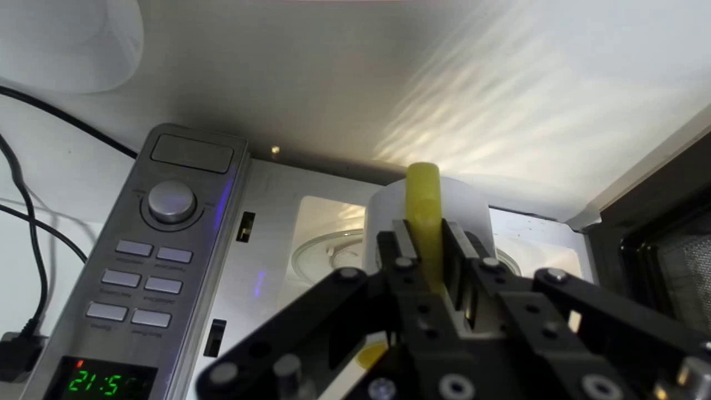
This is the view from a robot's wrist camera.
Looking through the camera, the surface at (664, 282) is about 30.8 centimeters away.
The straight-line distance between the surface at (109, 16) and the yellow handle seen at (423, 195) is 22.1 centimeters.
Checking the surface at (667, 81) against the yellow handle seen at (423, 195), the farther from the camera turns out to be the surface at (667, 81).
